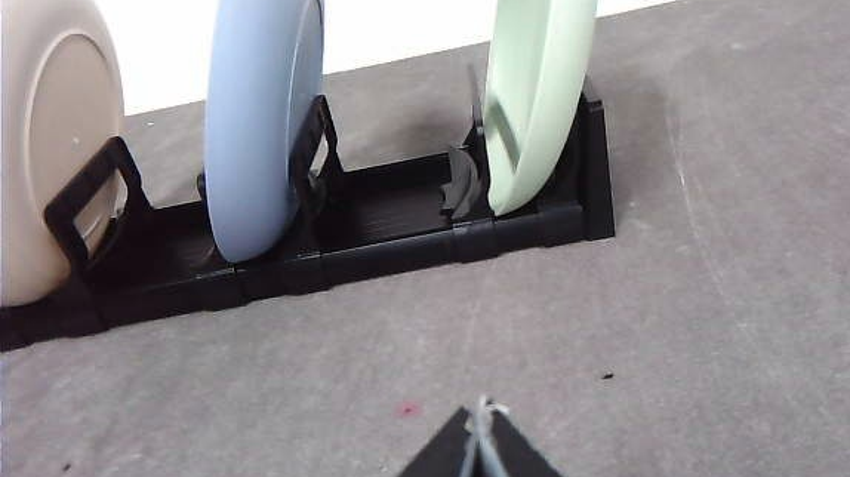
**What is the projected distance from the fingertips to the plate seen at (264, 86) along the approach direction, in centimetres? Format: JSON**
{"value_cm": 19.6}

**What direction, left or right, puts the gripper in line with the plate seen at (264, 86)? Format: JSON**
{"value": "left"}

